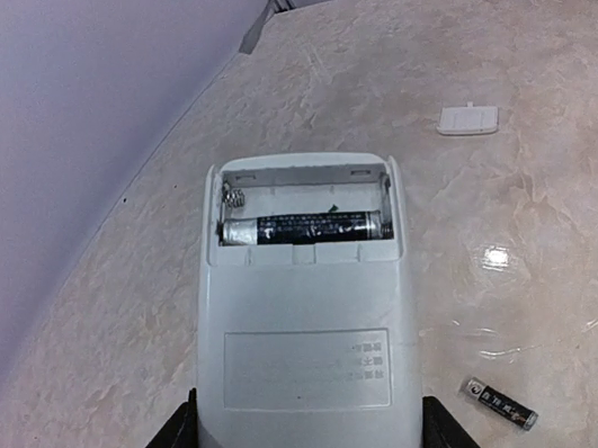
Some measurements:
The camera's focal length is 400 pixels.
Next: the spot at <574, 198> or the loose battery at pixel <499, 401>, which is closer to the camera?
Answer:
I'd say the loose battery at pixel <499, 401>.
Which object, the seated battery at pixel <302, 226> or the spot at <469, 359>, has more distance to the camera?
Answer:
the spot at <469, 359>
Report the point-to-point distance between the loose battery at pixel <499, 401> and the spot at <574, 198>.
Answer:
Around 0.140 m, point to point.
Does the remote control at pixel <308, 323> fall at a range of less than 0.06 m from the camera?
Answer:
No.
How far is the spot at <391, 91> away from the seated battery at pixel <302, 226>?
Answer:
Somewhere around 0.311 m.
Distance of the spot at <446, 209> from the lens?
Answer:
The spot at <446, 209> sits about 0.262 m away.
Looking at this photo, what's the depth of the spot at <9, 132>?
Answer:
Depth: 0.416 m.
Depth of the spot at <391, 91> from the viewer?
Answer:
Roughly 0.372 m from the viewpoint.
